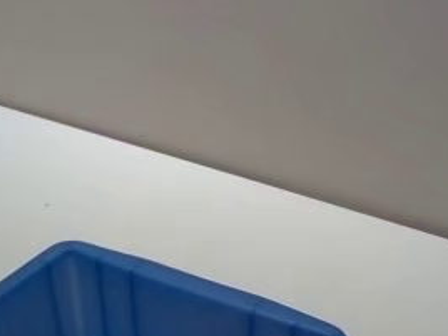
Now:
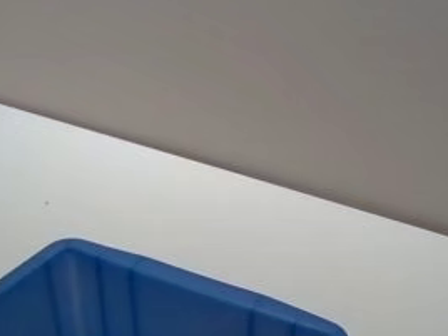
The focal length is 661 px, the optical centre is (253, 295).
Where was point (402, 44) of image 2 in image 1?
[401, 47]
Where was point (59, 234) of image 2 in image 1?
[59, 237]
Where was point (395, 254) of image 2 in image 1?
[394, 257]
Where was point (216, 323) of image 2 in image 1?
[216, 325]
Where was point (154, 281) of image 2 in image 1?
[154, 283]
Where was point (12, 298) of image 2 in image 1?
[13, 300]
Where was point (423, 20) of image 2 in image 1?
[423, 24]
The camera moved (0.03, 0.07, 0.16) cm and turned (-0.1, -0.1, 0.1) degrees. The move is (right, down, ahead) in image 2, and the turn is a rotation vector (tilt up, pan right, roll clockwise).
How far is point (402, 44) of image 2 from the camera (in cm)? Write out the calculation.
Match in image 1: (401, 47)
Lens distortion: small
With the camera's turn undone = (401, 47) rotated by (0.1, 0.1, -0.1) degrees = (402, 45)
Shift in y = 45 - 44 = 1 px, too small to triangulate
Depth by eye ≈ 49.3 cm
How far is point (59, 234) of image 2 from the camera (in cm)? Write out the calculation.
Match in image 1: (59, 237)
Lens distortion: small
With the camera's turn undone = (59, 237) rotated by (0.1, 0.1, -0.1) degrees = (60, 236)
Shift in y = 236 - 234 = 2 px, too small to triangulate
Depth by eye ≈ 51.9 cm
